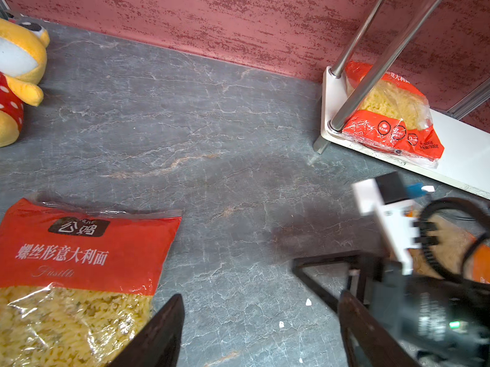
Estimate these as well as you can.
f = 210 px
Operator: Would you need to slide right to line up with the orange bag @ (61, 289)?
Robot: no
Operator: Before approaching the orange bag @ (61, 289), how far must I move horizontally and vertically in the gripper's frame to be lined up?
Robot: The gripper should go 18.3 cm to the left and 8.0 cm down.
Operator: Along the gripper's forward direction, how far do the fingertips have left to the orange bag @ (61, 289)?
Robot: Close to 7.3 cm.
